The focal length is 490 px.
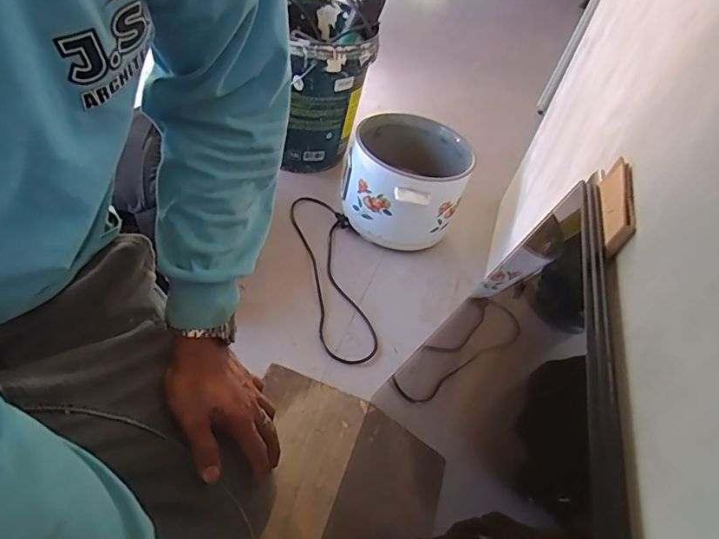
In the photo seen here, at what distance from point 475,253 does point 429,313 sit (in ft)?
0.701

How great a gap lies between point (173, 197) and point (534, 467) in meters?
0.763

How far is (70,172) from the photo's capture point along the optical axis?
0.271 m

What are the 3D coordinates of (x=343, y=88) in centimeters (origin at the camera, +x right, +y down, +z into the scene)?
(-3.5, -38.2, 101.4)

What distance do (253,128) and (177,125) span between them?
0.208 feet

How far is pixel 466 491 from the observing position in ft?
2.462

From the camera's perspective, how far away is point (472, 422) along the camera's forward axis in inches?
34.17

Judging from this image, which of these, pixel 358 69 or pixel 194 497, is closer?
pixel 194 497

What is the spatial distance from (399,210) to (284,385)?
392 mm

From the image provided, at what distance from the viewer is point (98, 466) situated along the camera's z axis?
35.8cm

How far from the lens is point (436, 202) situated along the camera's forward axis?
92.8 cm

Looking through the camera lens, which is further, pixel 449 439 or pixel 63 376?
pixel 449 439

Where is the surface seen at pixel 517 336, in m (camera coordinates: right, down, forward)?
(0.344, 0.145, 1.065)

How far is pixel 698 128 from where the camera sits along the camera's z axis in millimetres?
320

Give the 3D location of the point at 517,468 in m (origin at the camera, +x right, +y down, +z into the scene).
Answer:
(0.273, 0.344, 0.853)

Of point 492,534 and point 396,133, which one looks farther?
point 396,133

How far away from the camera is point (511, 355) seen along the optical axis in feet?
3.322

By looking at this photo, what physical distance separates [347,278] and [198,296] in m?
0.512

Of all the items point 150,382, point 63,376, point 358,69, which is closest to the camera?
point 63,376

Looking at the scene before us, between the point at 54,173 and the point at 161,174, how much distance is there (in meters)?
0.180

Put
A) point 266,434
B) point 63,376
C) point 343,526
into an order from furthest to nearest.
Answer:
point 343,526, point 266,434, point 63,376

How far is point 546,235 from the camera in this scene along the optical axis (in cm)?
97.8

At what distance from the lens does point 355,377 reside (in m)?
0.789
